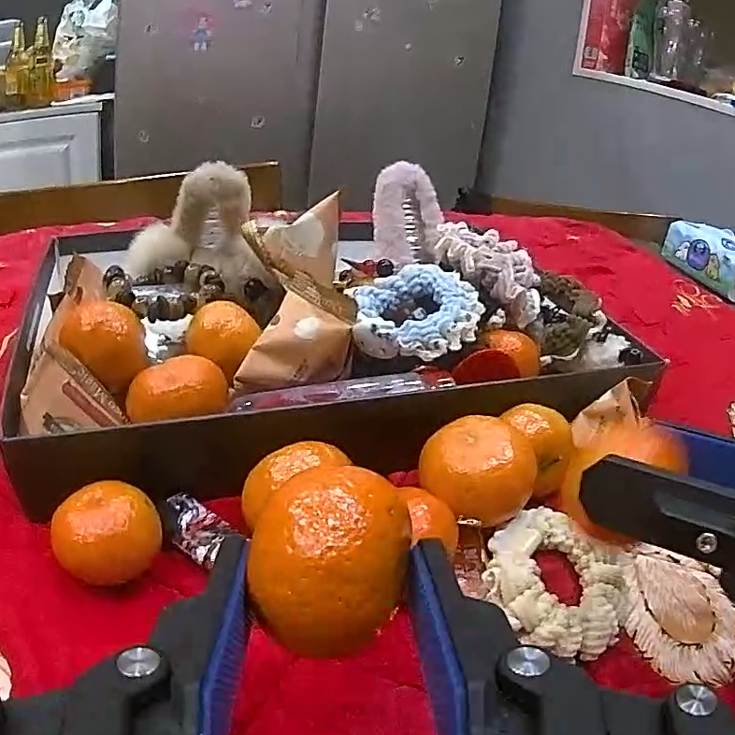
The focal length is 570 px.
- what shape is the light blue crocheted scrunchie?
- It's a ring with a ruffled edge.
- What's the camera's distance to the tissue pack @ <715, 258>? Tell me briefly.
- The tissue pack @ <715, 258> sits about 22in away.
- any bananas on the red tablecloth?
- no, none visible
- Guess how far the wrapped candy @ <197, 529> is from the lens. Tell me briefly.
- 7in, roughly.
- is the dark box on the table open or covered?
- open, no lid on it
